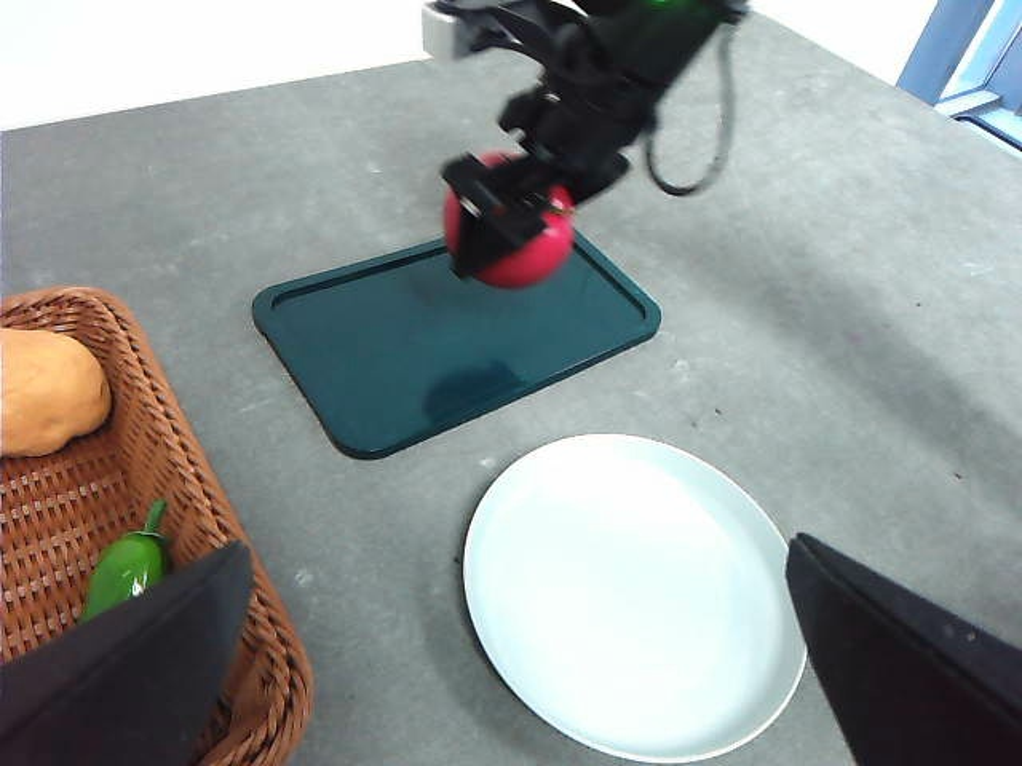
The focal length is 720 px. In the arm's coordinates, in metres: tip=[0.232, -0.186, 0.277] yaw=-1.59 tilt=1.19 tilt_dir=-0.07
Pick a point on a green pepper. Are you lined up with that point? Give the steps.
Green pepper: pixel (123, 567)
Going straight down, the gripper lands: below the picture
Offset right in the picture ≈ -0.157 m
Offset up in the picture ≈ 0.112 m
Picture right, in the arm's axes = (cos(yaw), sin(yaw)) = (cos(-1.59), sin(-1.59)) = (-0.019, -1.000)
Picture up, in the arm's axes = (-sin(yaw), cos(yaw)) = (1.000, -0.019)
Move = offset right × picture right + offset up × picture up = -0.157 × (-0.019, -1.000) + 0.112 × (1.000, -0.019) = (0.115, 0.155) m
New position = tip + move = (0.232, -0.186) + (0.115, 0.155) = (0.347, -0.031) m
Distance to move = √(0.115² + 0.155²) = 0.193 m
Lined up (within 0.02 m)? 0.193 ≥ 0.02, so no
